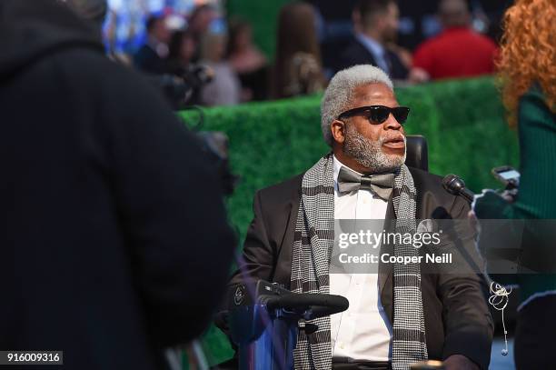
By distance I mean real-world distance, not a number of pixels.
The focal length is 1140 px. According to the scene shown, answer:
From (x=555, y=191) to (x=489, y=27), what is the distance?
1012 centimetres

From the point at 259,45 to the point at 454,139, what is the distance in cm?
633

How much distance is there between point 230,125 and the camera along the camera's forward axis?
685cm

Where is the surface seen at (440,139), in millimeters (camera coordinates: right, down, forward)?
(1313, -368, 9203)

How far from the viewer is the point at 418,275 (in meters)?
4.27

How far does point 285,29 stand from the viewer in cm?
930

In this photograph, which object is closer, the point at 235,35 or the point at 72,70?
the point at 72,70

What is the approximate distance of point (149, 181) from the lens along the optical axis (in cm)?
236

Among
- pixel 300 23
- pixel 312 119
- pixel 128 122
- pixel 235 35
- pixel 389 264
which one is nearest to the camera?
pixel 128 122

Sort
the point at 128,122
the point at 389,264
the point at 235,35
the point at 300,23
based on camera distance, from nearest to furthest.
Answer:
the point at 128,122 → the point at 389,264 → the point at 300,23 → the point at 235,35

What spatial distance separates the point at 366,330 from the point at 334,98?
1.02 metres

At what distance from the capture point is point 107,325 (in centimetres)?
241

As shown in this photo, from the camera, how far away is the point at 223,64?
11.5 m

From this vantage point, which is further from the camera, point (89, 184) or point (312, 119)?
point (312, 119)

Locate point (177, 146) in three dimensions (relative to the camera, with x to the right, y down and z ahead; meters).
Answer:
(-0.21, -0.08, 2.42)

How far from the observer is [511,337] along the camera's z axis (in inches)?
289

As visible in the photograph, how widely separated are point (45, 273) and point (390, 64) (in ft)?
23.6

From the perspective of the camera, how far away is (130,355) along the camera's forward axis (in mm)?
2430

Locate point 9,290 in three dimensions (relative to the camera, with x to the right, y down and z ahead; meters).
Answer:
(-0.57, 0.22, 2.40)

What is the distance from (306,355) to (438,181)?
2.92ft

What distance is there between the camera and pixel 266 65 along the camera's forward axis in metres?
12.4

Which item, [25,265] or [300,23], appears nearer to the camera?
[25,265]

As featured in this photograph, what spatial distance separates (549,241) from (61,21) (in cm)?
220
